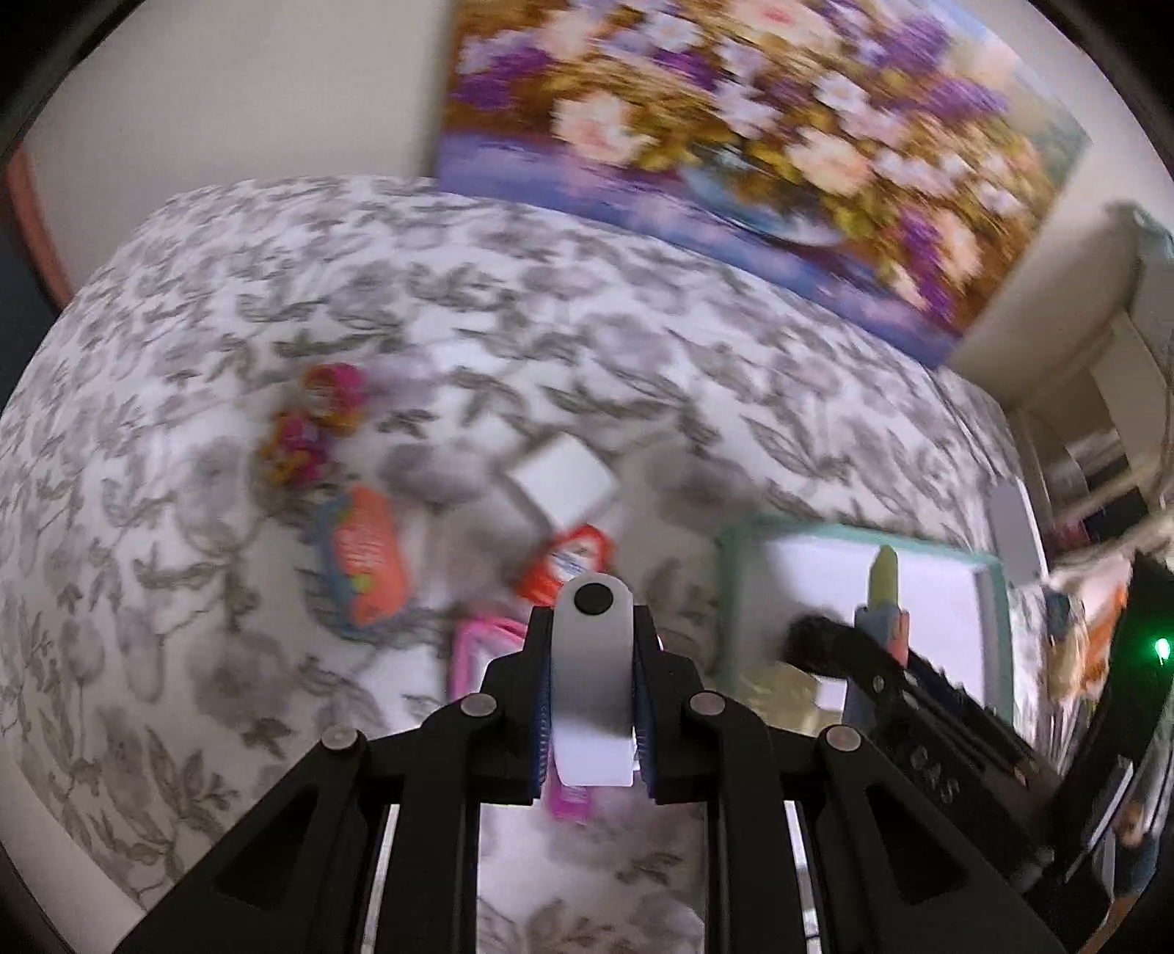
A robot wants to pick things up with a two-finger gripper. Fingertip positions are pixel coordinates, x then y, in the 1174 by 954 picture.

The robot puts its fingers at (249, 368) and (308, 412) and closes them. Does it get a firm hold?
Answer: No

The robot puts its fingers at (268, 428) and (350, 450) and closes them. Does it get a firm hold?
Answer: Yes

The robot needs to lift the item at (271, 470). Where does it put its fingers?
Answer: [[271, 411], [352, 456]]

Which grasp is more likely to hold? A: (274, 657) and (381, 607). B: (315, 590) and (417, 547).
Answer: B

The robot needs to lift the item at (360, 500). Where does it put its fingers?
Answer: [[307, 585], [421, 541]]

